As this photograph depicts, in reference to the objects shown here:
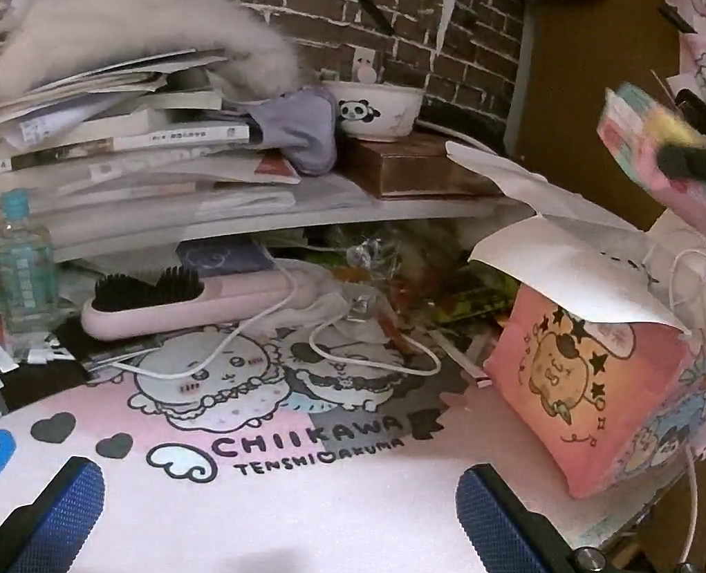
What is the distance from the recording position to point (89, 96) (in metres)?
0.294

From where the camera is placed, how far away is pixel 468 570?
17.8 centimetres

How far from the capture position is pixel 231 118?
0.400 meters

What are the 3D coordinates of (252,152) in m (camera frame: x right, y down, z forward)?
(-0.097, -0.138, 0.409)

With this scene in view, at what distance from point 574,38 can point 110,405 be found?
899 millimetres

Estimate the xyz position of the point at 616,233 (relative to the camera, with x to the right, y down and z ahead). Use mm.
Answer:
(230, -52, 317)

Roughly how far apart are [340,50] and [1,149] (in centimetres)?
54.1

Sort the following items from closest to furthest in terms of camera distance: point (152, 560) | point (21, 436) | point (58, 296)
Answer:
point (152, 560) < point (21, 436) < point (58, 296)

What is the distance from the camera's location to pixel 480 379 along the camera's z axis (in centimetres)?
32.1

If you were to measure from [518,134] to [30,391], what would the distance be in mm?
903

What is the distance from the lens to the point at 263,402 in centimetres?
26.0

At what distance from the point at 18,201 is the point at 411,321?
0.343m

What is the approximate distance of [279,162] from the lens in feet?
1.351

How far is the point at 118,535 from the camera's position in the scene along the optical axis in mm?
151

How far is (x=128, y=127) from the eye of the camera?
0.321m

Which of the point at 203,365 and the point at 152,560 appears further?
the point at 203,365

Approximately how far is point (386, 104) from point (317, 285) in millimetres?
200

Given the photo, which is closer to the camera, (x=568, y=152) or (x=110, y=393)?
(x=110, y=393)

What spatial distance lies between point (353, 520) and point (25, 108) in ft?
1.309

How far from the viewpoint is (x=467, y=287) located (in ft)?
1.465

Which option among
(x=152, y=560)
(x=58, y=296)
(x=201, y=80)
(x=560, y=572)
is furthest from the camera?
(x=201, y=80)

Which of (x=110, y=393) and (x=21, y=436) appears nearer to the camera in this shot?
(x=21, y=436)

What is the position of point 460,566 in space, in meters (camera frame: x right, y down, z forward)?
(0.062, 0.139, 0.180)
